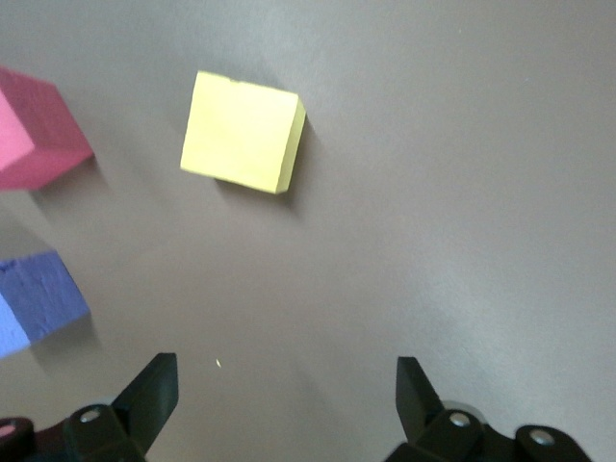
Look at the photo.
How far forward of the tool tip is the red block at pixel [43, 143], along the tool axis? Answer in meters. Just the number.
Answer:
0.087
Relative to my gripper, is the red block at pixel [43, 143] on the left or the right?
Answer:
left
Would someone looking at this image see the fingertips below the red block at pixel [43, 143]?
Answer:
yes
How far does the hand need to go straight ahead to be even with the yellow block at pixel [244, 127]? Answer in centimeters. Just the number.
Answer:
7.1
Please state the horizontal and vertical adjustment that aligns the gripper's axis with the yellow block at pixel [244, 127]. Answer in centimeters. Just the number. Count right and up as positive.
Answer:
[-3.0, 12.1]
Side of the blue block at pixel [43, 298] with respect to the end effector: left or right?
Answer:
left
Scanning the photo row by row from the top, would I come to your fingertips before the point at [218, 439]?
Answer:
yes
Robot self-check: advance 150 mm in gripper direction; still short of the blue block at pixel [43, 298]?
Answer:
no
